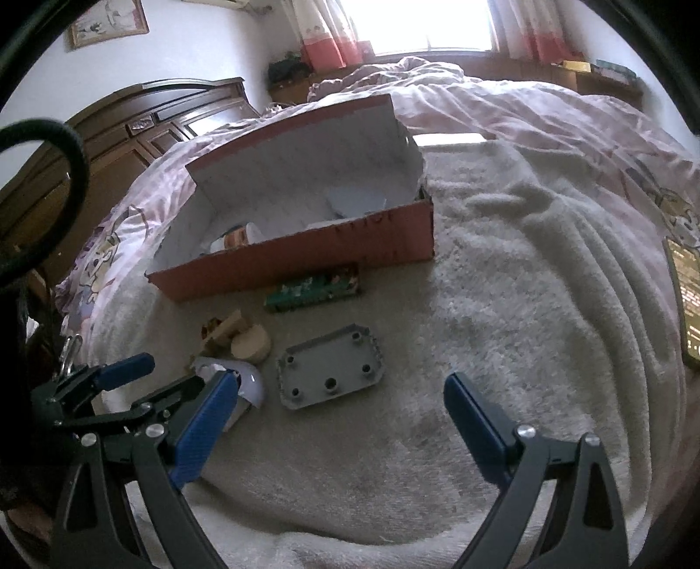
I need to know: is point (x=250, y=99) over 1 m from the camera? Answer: Yes.
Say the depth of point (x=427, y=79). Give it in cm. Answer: 64.0
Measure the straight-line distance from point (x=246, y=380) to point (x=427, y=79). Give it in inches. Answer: 39.1
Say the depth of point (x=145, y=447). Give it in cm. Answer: 5.6
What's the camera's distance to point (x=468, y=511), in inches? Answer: 3.6
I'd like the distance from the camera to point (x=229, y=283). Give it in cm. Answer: 22.5
